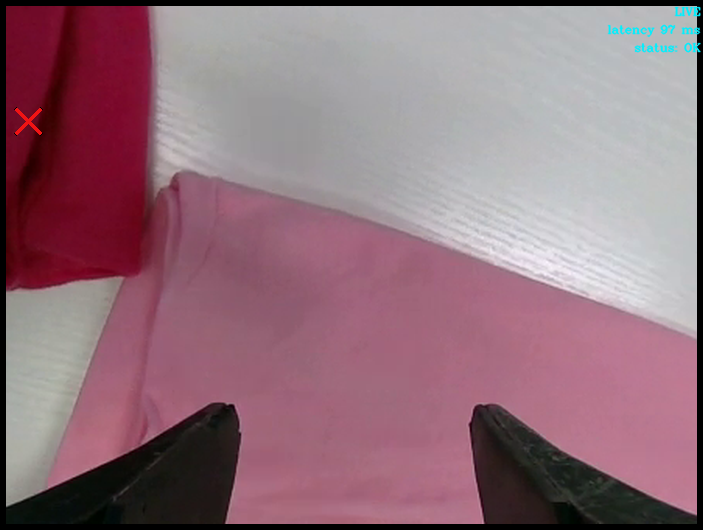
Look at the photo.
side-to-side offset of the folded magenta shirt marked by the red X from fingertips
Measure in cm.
Left by 8.9 cm.

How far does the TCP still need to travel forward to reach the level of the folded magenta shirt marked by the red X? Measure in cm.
Approx. 7.1 cm.

